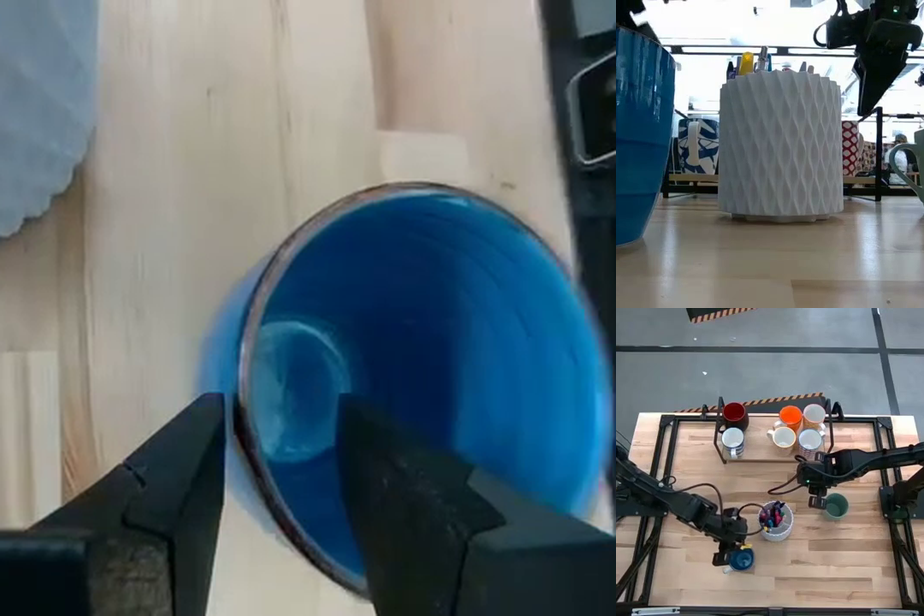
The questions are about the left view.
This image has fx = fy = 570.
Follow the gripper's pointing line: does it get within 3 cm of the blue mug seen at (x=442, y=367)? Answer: no
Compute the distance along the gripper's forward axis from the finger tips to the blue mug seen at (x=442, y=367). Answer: around 2.1 in
